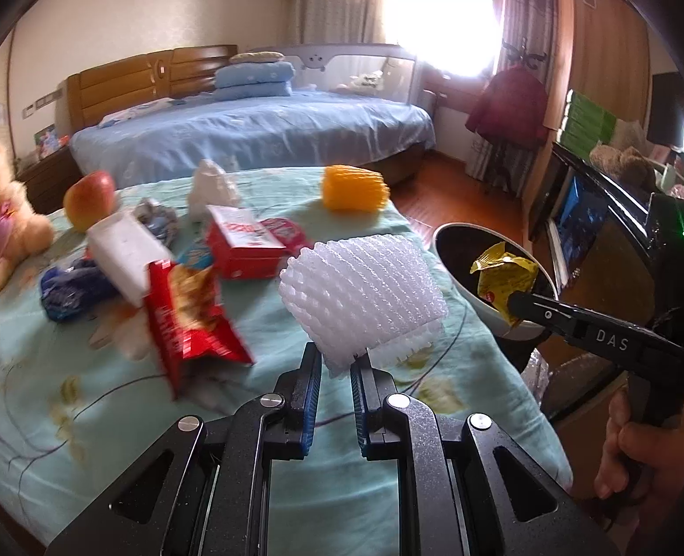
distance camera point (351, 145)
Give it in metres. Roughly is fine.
0.90 m

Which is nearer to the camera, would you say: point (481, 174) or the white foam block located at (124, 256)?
the white foam block located at (124, 256)

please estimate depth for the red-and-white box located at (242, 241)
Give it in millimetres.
203 mm

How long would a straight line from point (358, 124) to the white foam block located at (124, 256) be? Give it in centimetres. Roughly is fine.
94 cm

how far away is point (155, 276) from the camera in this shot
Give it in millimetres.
127 mm

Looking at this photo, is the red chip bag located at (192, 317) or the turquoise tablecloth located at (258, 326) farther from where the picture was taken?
the turquoise tablecloth

